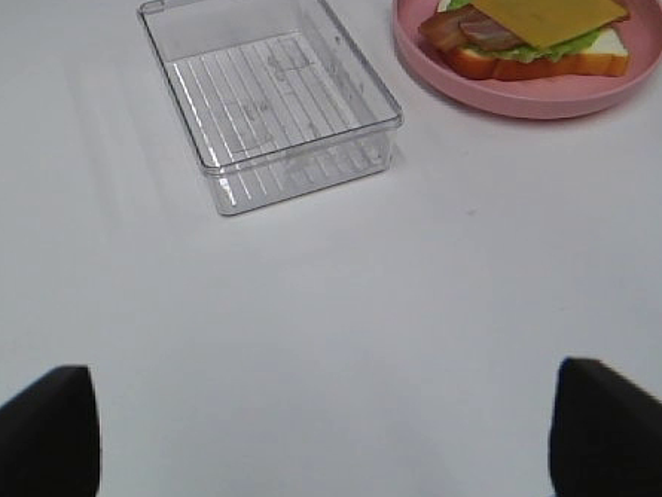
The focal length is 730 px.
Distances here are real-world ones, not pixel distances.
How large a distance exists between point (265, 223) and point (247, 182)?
0.030m

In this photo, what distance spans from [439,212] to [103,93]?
27.0cm

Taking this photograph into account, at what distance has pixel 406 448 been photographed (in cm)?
37.5

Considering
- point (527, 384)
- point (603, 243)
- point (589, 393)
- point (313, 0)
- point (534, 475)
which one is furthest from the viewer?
point (313, 0)

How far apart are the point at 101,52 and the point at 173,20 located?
71 mm

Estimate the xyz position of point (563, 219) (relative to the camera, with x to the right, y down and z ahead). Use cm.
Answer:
(14.8, -1.9, 47.1)

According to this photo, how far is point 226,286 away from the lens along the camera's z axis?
0.437 m

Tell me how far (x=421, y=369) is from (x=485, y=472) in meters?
0.062

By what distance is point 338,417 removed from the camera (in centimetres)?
38.5

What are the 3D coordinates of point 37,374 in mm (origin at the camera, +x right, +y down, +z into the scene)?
(-158, 68, 401)

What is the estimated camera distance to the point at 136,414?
38.6cm

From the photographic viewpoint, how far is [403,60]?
1.886ft

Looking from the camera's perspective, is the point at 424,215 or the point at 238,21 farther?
the point at 238,21

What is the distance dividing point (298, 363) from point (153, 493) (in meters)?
0.098

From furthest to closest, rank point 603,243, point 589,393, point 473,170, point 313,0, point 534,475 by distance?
point 313,0 → point 473,170 → point 603,243 → point 534,475 → point 589,393

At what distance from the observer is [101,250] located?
1.491ft

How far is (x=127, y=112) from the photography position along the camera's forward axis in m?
0.535

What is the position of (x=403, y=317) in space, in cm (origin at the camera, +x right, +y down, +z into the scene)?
(4.2, 4.0, 42.4)

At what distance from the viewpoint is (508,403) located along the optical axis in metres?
0.390

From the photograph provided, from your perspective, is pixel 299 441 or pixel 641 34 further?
pixel 641 34

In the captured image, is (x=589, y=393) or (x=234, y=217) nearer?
(x=589, y=393)

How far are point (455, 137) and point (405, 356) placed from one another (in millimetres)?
183

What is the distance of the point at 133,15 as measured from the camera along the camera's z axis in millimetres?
611
